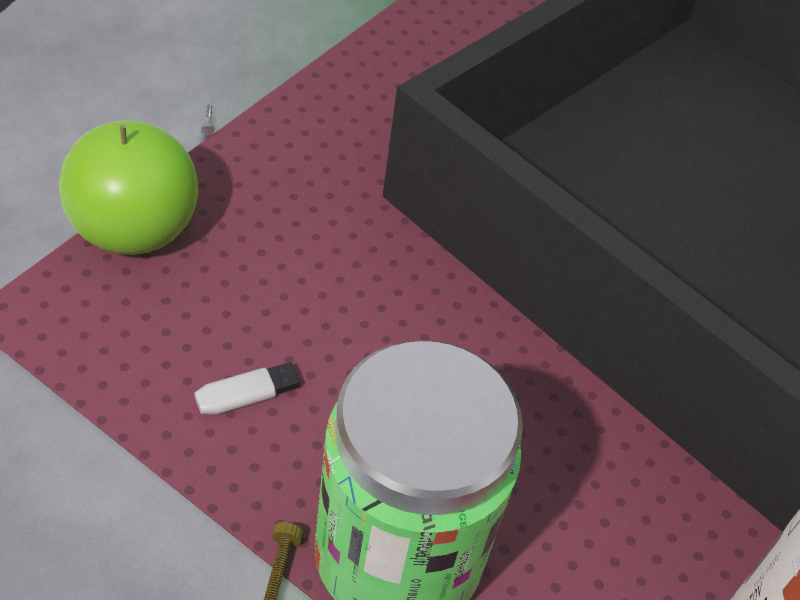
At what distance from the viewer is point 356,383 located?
40.8 centimetres

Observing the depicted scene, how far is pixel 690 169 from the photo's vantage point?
0.644 meters

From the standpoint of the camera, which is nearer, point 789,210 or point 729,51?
point 789,210

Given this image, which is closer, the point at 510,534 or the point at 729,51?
the point at 510,534

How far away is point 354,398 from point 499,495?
0.060 m

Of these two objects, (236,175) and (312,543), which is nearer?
(312,543)

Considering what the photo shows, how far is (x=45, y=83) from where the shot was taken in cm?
64.0

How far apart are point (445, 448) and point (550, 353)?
0.579 feet

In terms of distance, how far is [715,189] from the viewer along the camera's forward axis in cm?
63.6

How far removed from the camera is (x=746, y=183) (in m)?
0.641

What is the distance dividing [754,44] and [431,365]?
1.272 feet

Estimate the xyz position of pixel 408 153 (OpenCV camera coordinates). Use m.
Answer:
(0.004, -0.071, 0.575)

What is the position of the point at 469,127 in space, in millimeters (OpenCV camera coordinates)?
(32, -79, 541)

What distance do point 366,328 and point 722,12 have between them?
0.314 m

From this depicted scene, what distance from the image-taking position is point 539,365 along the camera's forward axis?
0.556 metres

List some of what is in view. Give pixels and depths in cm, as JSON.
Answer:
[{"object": "plug", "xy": [246, 389], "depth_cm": 52.2}, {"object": "bolt", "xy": [207, 125], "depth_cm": 62.1}]

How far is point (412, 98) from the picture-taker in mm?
550

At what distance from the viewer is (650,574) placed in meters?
0.495
